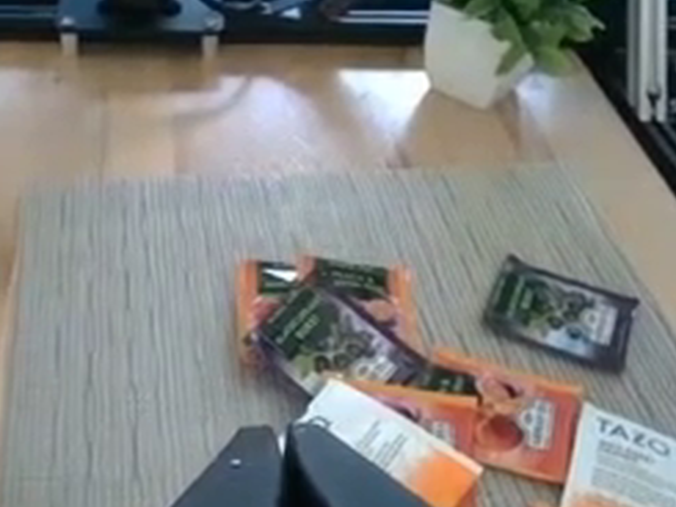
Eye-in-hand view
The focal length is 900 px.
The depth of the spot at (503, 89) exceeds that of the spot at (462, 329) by 173 mm.
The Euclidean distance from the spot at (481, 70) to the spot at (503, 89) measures 23 mm.
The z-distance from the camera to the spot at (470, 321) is 490 mm.
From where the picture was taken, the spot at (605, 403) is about 461 mm away.
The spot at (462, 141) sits 631 mm from the camera.
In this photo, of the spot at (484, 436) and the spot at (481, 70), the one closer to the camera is the spot at (484, 436).
